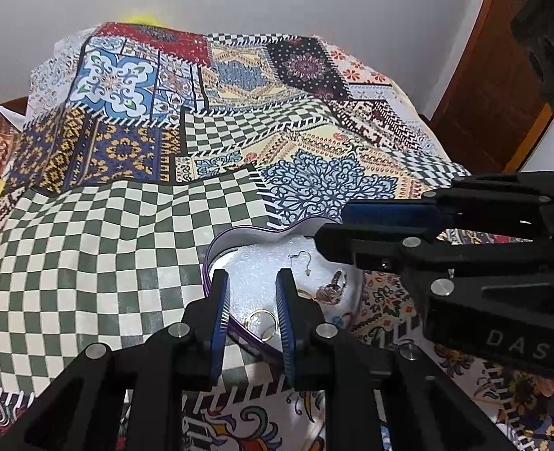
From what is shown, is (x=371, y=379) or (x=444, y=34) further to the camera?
(x=444, y=34)

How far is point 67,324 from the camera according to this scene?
0.416 ft

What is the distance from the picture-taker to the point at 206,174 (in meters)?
0.264

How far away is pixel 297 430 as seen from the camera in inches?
5.14

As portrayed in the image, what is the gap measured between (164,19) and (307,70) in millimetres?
821

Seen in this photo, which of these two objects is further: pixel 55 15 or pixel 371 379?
pixel 55 15

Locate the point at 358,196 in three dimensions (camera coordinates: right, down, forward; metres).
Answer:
(0.073, -0.025, 0.241)

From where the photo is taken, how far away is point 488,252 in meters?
0.071

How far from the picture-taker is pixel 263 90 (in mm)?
454

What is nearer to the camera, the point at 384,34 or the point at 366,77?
the point at 366,77

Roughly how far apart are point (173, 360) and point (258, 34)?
71.4 centimetres

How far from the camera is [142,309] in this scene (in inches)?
6.15

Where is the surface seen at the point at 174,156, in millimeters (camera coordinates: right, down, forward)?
(-113, -75, 283)

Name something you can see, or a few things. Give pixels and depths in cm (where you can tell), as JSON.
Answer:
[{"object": "heart-shaped tin", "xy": [219, 240], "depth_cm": 16.4}, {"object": "wooden door", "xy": [496, 67]}, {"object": "silver ring", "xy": [332, 288]}, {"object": "hook earring", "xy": [304, 261], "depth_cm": 17.9}, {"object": "gold ring", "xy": [261, 318]}]

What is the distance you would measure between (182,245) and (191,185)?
82 millimetres

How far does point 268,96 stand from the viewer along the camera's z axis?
0.428m

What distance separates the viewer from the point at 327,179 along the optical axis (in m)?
0.253

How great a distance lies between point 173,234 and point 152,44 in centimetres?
40.8
